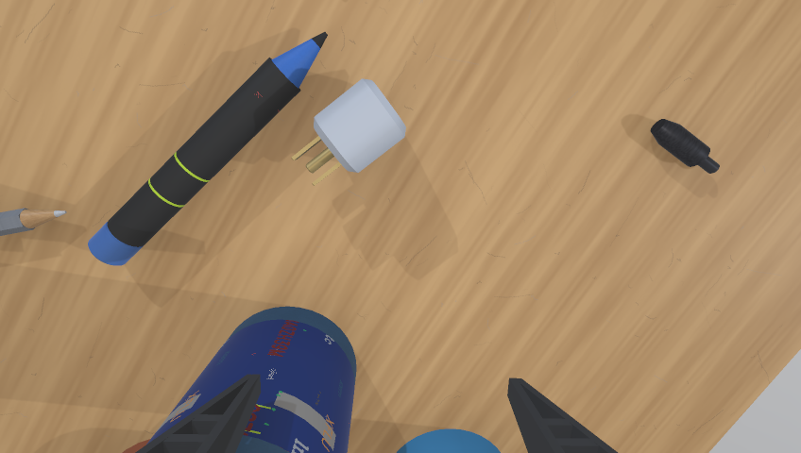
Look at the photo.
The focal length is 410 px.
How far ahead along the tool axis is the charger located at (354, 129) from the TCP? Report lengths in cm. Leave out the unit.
4.3
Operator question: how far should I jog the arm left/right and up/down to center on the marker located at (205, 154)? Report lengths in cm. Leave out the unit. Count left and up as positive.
(7.5, 6.8)
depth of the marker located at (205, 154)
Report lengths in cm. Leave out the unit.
16.8
